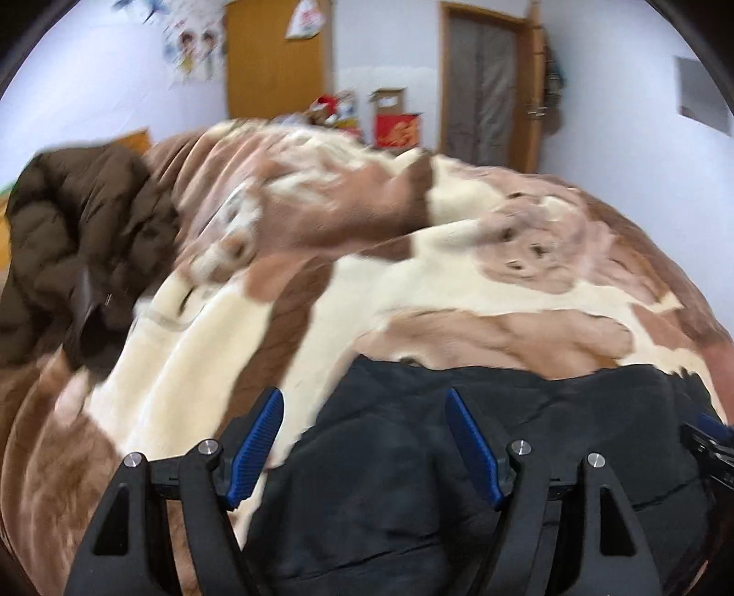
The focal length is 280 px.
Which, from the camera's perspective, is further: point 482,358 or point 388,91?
point 388,91

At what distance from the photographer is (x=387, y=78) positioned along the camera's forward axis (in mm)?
1826

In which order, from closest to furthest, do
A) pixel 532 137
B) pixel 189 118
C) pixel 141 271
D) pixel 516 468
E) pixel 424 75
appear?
pixel 516 468
pixel 141 271
pixel 189 118
pixel 532 137
pixel 424 75

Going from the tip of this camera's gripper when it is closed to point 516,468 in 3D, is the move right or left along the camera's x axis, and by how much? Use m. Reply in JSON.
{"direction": "right", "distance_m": 0.042}

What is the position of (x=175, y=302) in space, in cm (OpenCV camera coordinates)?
(-27.4, -1.8, 34.9)

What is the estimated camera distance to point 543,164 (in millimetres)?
1939

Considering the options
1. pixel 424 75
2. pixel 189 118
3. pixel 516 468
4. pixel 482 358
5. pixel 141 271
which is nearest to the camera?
pixel 516 468

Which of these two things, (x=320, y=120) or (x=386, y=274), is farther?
(x=320, y=120)

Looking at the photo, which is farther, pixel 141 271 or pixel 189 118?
pixel 189 118

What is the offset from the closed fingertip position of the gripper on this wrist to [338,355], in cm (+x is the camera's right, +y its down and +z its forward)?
(-2.6, 1.1, 18.0)

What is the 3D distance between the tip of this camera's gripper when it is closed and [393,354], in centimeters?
18.5

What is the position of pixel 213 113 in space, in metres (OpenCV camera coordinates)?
(-1.109, -1.499, 1.478)

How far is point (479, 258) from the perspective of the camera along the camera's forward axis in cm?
45.9

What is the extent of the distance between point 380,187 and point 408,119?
208.0cm

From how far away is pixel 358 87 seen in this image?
190.0 cm

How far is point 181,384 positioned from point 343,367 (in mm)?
188

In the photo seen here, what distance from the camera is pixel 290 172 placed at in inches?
18.06

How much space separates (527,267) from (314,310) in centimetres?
38.1

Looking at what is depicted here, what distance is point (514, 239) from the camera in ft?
1.589

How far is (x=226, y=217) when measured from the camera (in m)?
0.437

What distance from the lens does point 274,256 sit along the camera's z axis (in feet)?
1.493

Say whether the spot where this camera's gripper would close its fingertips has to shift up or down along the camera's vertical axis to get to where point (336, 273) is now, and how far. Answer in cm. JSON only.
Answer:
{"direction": "up", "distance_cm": 9.5}

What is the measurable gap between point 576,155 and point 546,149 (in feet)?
1.640

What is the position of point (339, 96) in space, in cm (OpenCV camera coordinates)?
(-19.2, -184.1, 185.6)

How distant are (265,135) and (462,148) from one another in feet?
8.595

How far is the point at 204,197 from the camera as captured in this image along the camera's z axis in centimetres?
50.0

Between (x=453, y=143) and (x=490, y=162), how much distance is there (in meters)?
0.466
